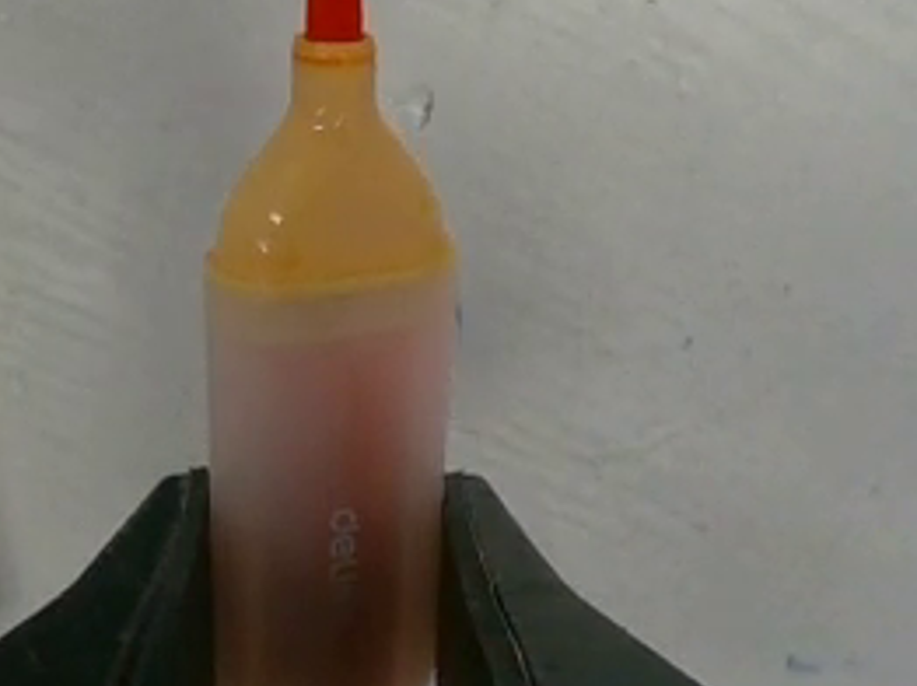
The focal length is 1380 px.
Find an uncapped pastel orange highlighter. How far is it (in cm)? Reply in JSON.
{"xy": [334, 425], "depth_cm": 12.3}
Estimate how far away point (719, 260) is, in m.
0.182
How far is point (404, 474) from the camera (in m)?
0.127
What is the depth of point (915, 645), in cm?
19.9
